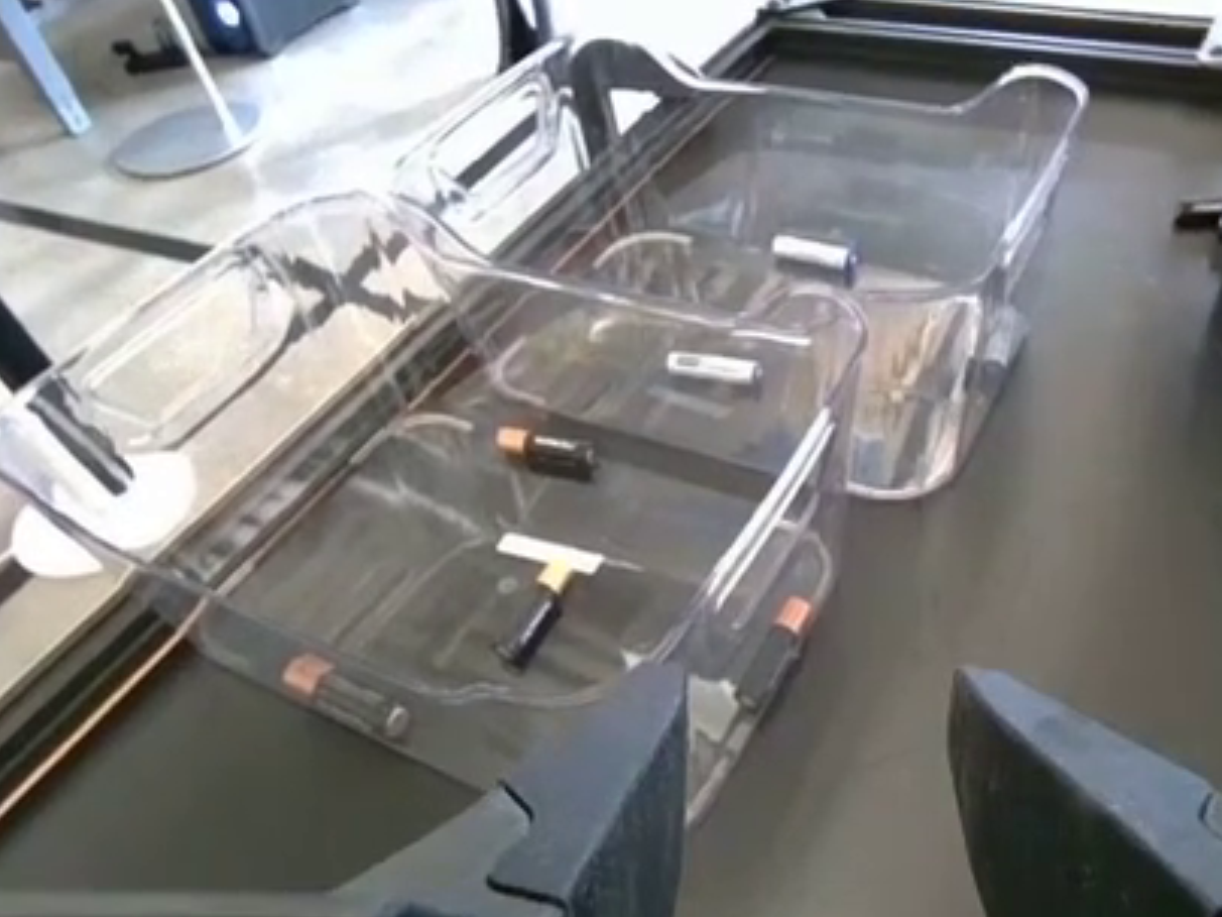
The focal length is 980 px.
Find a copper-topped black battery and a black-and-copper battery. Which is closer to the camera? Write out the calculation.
Copper-topped black battery: pixel (536, 615), depth: about 36.3 cm
Black-and-copper battery: pixel (552, 455), depth: about 41.8 cm
Comparison: 36.3 < 41.8
Closer: copper-topped black battery
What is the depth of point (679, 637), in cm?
23.2
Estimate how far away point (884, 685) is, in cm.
33.6
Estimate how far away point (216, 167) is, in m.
2.53
